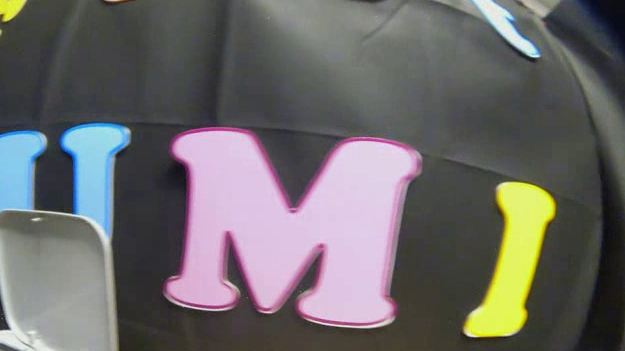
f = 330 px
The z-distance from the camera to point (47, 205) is 16.1 in.
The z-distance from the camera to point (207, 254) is 18.0 in.
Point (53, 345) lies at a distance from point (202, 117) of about 17.3 in.
